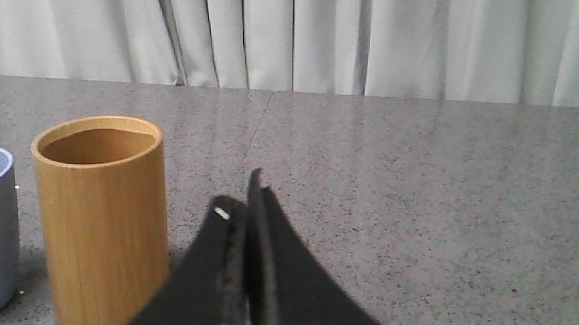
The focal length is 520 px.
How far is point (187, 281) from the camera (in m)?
0.079
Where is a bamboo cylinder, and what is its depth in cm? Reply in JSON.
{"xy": [99, 165], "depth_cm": 31.5}
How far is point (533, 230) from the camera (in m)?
0.460
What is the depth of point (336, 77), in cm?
81.0
